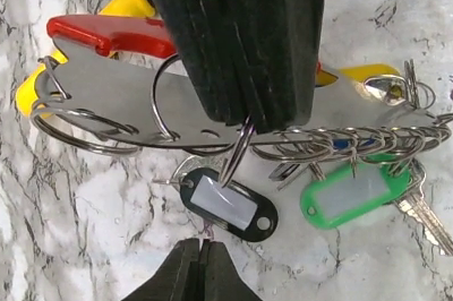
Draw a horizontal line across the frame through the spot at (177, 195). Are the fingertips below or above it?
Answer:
The fingertips appear below the spot at (177, 195) in the frame.
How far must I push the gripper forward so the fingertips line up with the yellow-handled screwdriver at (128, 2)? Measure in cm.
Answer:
Something like 11.8 cm.
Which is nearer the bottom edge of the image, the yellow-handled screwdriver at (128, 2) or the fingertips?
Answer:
The fingertips are nearer the bottom of the image than the yellow-handled screwdriver at (128, 2).
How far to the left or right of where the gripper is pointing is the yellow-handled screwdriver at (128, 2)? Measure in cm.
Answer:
I'd say 3.6 cm left.
